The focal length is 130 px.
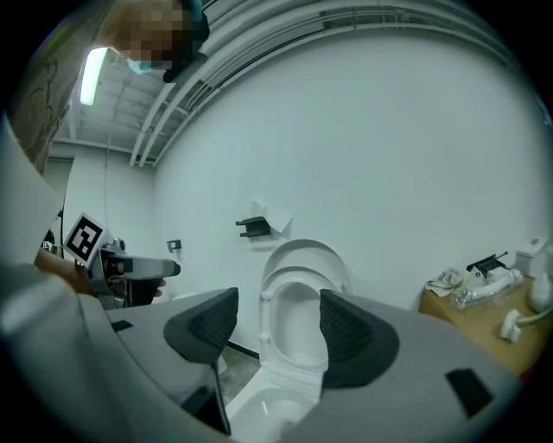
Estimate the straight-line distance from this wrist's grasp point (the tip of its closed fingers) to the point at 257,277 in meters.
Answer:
0.72

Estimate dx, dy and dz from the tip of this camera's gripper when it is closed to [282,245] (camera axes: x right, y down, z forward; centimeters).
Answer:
(2.4, 3.5, 38.8)

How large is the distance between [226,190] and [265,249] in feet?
1.67

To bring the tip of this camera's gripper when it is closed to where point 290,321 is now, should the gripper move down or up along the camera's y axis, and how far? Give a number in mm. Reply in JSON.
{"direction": "down", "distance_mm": 342}

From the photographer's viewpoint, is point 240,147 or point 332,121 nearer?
point 332,121

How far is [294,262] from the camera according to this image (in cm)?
48.6

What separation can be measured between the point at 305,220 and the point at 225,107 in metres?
1.30

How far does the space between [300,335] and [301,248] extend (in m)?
0.35

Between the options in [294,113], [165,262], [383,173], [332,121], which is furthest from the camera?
[294,113]

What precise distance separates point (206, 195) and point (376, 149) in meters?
1.19

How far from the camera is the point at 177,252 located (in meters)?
1.27

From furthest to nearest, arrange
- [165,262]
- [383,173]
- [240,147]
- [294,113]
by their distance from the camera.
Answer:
[240,147] → [294,113] → [383,173] → [165,262]

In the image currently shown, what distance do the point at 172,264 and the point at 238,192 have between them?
0.74m

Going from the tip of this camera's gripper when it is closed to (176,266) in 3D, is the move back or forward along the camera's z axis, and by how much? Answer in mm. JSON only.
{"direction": "forward", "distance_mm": 52}

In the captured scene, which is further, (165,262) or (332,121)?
(332,121)

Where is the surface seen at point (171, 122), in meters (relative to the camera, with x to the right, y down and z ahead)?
(-1.668, -1.573, 1.402)

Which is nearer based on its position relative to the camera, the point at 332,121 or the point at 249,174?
the point at 332,121

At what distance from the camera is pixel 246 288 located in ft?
2.61

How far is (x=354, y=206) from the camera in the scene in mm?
529

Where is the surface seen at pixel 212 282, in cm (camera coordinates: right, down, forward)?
(-54.5, 50.0, 96.4)

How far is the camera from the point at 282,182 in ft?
2.27

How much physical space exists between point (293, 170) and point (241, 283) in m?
0.78

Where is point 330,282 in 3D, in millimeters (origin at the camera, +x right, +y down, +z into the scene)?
(154, 175, 346)

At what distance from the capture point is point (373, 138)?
0.48 m

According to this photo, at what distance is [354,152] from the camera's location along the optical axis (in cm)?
52.3

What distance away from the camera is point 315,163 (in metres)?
0.61

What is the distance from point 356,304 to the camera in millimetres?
69
